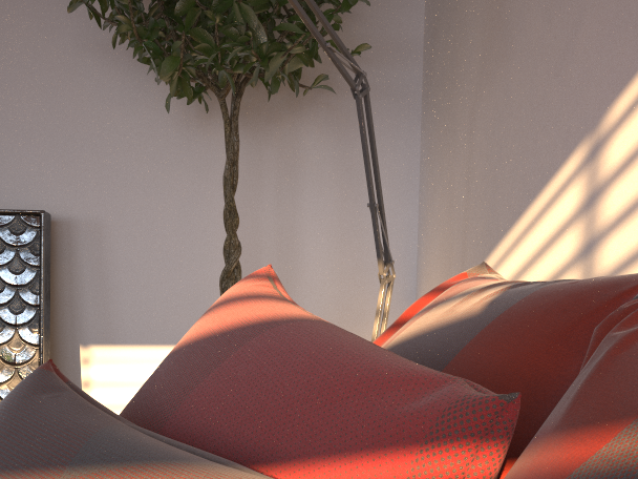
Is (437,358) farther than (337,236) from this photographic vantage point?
No

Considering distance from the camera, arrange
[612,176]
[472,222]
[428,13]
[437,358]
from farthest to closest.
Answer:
[428,13] > [472,222] > [612,176] > [437,358]

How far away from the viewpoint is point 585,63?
4.66 feet

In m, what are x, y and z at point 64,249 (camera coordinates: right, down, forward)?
(-0.74, 0.03, 2.81)

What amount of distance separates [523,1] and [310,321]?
1.07m

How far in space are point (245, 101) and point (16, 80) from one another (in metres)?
0.64

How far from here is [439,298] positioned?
1.20 metres

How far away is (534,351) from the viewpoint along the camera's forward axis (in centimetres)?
79

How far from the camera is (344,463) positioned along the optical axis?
67 cm

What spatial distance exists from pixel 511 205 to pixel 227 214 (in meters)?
0.90

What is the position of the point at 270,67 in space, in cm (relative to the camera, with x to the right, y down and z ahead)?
(-11, -40, 227)

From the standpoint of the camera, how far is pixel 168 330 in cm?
284

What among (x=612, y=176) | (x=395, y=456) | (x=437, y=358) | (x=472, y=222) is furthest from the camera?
(x=472, y=222)

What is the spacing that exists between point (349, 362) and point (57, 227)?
7.22 ft

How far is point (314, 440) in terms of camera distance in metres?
0.71

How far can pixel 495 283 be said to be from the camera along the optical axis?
3.69ft

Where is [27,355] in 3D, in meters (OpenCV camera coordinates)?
(-0.80, 0.32, 2.61)

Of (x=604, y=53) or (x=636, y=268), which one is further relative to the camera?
(x=604, y=53)

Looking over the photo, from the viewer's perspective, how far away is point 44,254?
2.62 meters

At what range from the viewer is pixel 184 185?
282 centimetres

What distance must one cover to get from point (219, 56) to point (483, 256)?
79 centimetres

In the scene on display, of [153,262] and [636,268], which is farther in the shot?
[153,262]

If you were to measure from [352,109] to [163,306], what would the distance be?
82 cm
